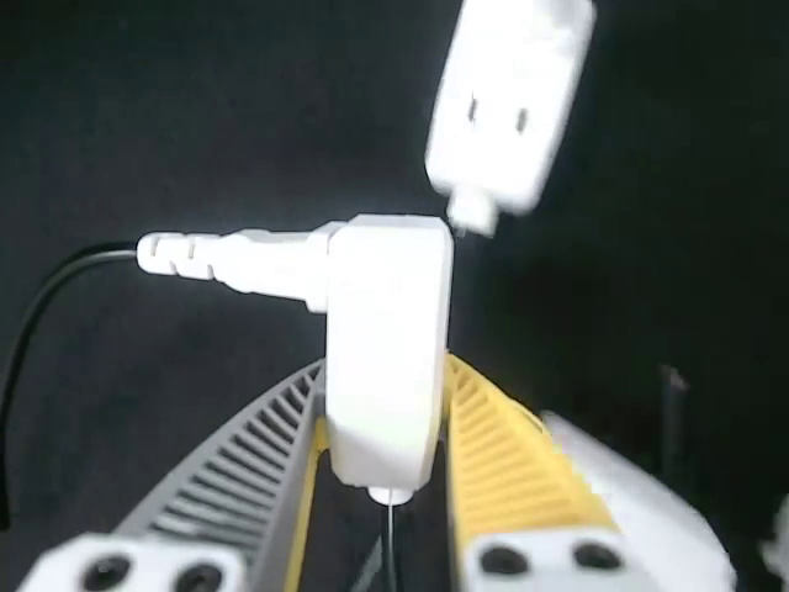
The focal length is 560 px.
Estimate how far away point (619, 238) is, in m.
0.142
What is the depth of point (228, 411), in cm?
16.0
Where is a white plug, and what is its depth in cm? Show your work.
Position in the image: (513, 67)
Edge pixels: (439, 91), (565, 126)
Span in the image = √((565 − 439)² + (126 − 91)²) = 131 px
Actual span ≈ 3.0 cm
Distance = focal length × actual span ÷ span in the image = 560 × 3.0 ÷ 131 = 12.8 cm
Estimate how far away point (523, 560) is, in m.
0.073
